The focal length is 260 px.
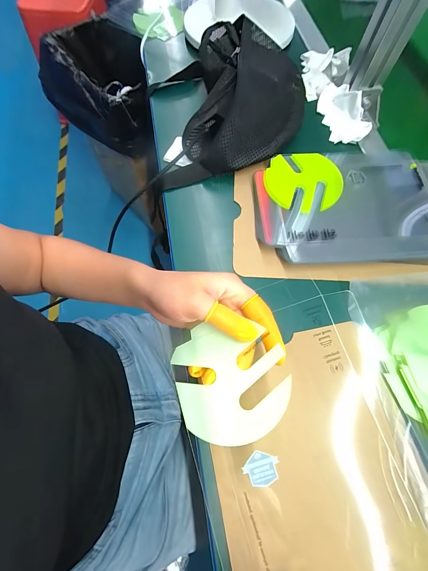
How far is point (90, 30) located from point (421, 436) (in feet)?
4.072

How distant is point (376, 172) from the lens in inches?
13.57

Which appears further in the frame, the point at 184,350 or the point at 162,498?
the point at 162,498

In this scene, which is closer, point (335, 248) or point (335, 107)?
point (335, 248)

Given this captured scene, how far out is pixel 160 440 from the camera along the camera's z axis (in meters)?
0.378

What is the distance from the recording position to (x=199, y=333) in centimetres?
22.6

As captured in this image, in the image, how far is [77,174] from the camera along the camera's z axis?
4.223 feet

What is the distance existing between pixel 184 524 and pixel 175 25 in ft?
3.026

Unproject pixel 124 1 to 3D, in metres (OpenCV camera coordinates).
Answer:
(-0.196, -0.624, 0.578)

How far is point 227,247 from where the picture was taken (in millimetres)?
326

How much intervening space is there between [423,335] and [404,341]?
2.1 cm

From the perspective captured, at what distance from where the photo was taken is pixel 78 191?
1.347m

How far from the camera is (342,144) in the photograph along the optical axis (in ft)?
1.295

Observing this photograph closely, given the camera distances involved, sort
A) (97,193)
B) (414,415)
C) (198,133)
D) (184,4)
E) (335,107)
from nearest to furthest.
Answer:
(414,415), (198,133), (335,107), (184,4), (97,193)

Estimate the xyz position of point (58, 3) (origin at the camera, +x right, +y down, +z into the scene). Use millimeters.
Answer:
(-655, -1184, 1106)

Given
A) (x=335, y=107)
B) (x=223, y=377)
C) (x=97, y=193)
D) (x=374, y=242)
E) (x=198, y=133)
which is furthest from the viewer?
(x=97, y=193)

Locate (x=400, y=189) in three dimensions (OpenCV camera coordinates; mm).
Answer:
(237, -122, 335)

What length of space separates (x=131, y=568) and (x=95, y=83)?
0.999 metres

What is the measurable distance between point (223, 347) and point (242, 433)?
65 millimetres

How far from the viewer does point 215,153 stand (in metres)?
0.348

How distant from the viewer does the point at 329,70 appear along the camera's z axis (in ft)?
1.516

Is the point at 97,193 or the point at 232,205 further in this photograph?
the point at 97,193

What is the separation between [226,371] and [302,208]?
0.221 metres
